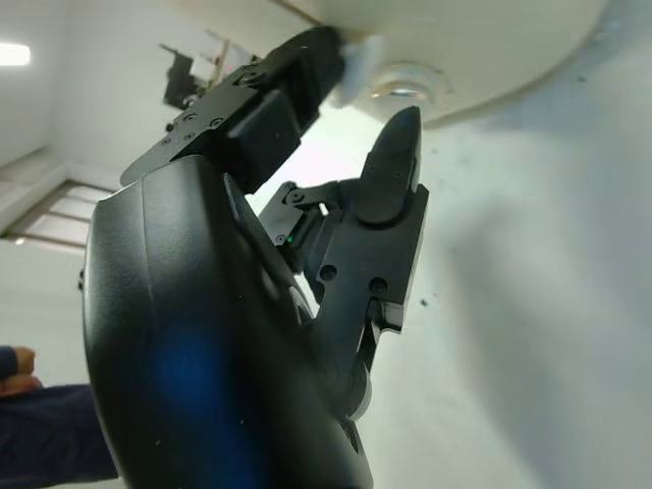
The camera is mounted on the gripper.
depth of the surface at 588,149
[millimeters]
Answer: 109 mm.
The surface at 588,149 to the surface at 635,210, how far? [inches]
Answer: 1.1 in.
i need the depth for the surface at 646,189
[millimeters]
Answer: 93 mm.
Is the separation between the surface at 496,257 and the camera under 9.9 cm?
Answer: No.
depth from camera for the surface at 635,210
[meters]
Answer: 0.095 m.
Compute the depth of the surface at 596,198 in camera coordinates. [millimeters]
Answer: 104 mm.
